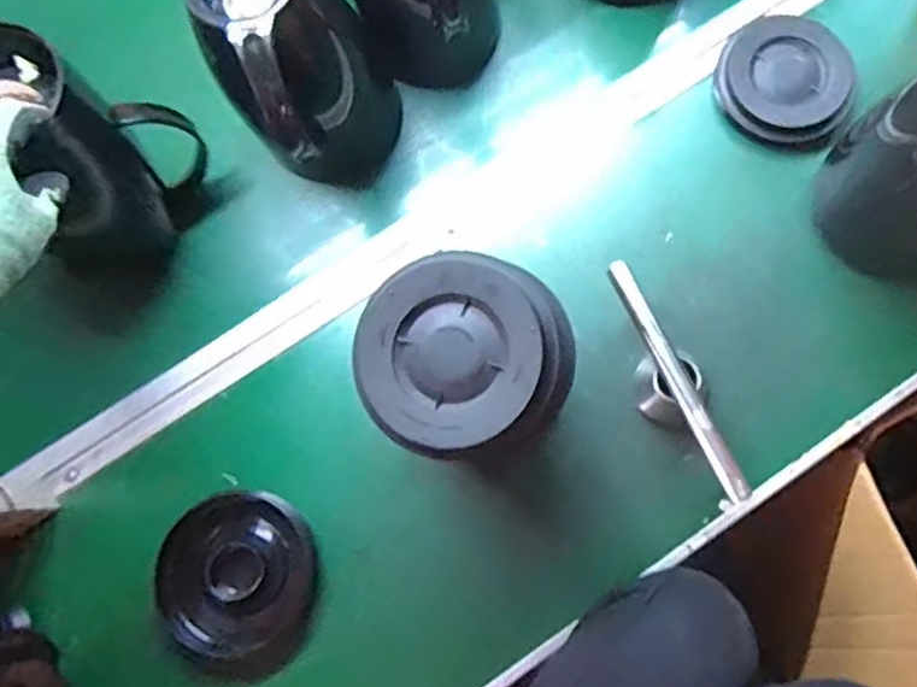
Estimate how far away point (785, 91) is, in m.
0.638
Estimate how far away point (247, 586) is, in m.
0.546
